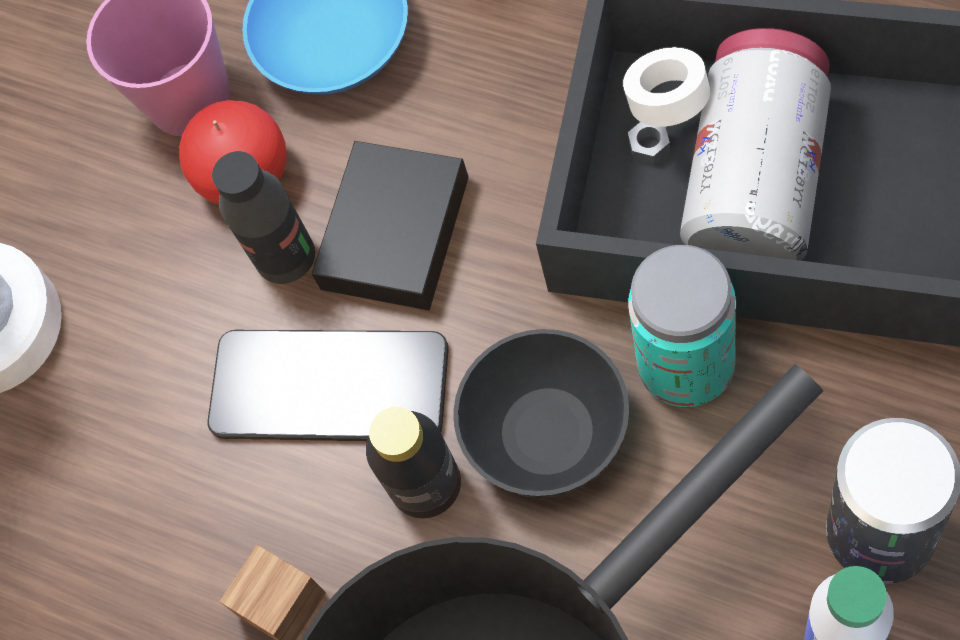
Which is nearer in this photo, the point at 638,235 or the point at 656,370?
the point at 656,370

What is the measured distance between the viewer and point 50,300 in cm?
110.6

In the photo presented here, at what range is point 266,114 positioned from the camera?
3.644 feet

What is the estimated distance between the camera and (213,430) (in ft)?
3.50

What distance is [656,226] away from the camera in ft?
3.56

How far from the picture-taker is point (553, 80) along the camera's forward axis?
114.4 centimetres

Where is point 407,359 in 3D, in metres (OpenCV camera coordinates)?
(-0.048, 0.026, 1.068)

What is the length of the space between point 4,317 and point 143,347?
0.09 metres

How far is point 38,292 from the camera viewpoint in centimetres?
109.7

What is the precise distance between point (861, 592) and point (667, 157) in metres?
0.37

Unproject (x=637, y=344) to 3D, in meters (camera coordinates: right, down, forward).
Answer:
(0.096, 0.015, 0.978)

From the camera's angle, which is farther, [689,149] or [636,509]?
[689,149]

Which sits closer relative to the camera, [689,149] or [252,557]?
[252,557]

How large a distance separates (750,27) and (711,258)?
21.8 cm

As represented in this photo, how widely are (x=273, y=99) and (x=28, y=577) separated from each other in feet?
1.24

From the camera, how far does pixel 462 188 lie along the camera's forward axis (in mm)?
1112

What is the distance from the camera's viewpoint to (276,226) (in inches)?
41.08

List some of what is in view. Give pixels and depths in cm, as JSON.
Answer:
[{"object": "can", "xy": [892, 498], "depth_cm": 87.1}]
